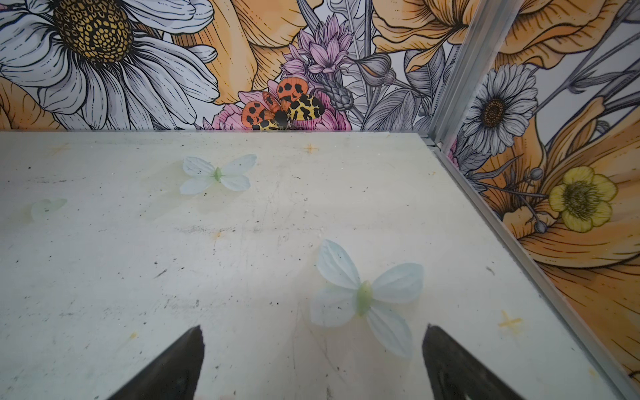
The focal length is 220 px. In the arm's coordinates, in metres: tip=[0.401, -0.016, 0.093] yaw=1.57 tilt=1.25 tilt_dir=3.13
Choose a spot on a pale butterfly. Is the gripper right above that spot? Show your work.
Pale butterfly: at (343, 300)
Going straight down, the gripper lands at: (308, 384)
Error right in the image ≈ 0.030 m
Error up in the image ≈ 0.056 m
Image right, in the arm's axes = (cos(yaw), sin(yaw)) = (cos(1.57), sin(1.57)) = (0.001, 1.000)
Image up, in the arm's axes = (-sin(yaw), cos(yaw)) = (-1.000, 0.001)
Move = error right × image right + error up × image up = 0.030 × (0.001, 1.000) + 0.056 × (-1.000, 0.001) = (-0.056, 0.030) m
New position = tip + move = (0.401, -0.016) + (-0.056, 0.030) = (0.345, 0.014) m
Length of the move = √((-0.056)² + 0.030²) = 0.064 m
Lined up (within 0.02 m)? 0.064 ≥ 0.02, so no
